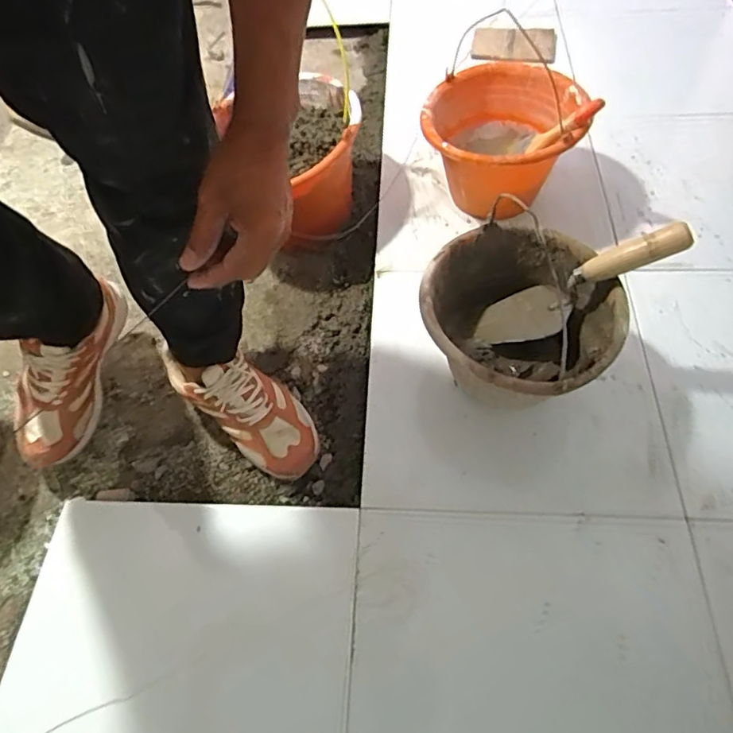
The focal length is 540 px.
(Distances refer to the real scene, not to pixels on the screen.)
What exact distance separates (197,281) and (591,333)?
1.599 ft

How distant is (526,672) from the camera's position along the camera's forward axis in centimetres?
58.8

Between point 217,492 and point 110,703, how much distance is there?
0.877ft

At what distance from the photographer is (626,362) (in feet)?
2.589

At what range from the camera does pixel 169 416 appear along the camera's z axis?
2.842 feet

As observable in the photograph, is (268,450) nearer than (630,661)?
No

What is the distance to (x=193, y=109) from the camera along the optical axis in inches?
18.03

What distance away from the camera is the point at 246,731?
59.8 centimetres

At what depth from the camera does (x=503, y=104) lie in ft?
3.163

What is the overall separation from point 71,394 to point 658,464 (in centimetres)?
80.0

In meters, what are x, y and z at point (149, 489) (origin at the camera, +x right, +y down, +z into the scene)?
(-0.311, 0.176, 0.778)

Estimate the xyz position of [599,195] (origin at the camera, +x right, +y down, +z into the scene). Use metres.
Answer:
(0.419, -0.309, 0.978)

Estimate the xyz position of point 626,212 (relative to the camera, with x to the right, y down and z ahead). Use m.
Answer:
(0.452, -0.268, 0.944)

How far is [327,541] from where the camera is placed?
68.5cm

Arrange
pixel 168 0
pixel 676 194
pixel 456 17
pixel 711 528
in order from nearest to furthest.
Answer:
1. pixel 168 0
2. pixel 711 528
3. pixel 676 194
4. pixel 456 17

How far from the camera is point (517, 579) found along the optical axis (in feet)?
2.073

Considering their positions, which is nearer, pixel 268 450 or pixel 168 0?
pixel 168 0

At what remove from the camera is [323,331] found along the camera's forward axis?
35.50 inches

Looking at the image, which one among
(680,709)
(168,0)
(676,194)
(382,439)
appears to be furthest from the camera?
(676,194)

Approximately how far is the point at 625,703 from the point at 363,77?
130.2 cm

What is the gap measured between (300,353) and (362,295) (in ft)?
0.481

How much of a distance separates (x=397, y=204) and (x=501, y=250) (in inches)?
11.93
